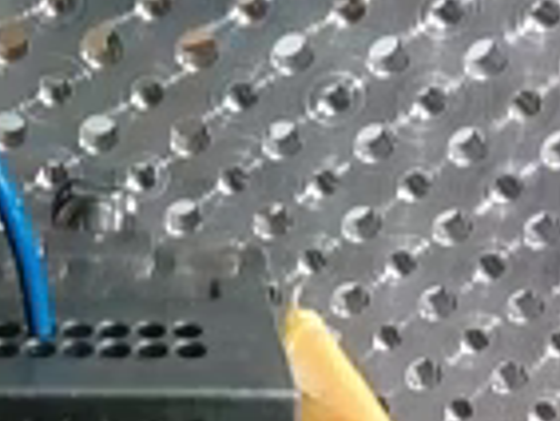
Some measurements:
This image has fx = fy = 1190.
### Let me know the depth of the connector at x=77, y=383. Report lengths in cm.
Somewhere near 11.2 centimeters.

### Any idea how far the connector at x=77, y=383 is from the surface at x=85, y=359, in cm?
The distance is about 0.4 centimeters.

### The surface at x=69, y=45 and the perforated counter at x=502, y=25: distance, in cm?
approx 9.0 centimeters

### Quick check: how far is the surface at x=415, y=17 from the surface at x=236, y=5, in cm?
I'd say 3.7 centimeters.

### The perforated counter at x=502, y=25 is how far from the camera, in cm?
Looks like 26.1 centimeters.

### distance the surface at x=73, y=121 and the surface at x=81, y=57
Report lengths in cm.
Close to 1.5 centimeters.

